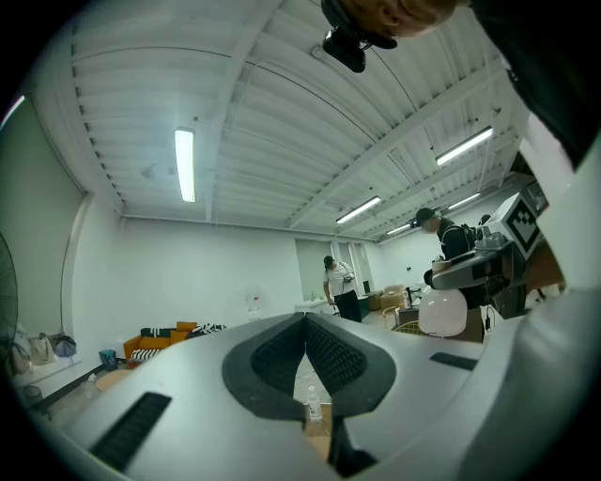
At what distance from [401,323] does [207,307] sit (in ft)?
10.182

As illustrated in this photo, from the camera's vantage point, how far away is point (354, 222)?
14.257 feet

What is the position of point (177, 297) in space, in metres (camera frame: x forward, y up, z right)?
(2.025, -1.036, -2.326)

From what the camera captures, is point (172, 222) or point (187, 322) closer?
point (187, 322)

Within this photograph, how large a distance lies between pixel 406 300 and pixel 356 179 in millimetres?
2207

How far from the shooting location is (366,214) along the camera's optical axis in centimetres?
399.2

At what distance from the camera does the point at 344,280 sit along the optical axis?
2597 millimetres

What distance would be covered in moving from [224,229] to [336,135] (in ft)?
9.413

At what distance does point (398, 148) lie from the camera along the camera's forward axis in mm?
1785

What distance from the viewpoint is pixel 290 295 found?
3.316 m

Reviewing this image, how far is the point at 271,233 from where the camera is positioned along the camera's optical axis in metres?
3.644

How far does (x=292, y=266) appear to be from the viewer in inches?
143.17

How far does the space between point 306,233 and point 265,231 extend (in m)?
1.323

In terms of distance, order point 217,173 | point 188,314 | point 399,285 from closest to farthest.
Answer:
point 217,173 → point 188,314 → point 399,285

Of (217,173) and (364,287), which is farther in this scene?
(364,287)

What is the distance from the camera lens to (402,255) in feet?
17.439

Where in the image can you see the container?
[441,313]

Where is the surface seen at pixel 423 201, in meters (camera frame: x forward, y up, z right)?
(3.603, 1.263, 3.790)
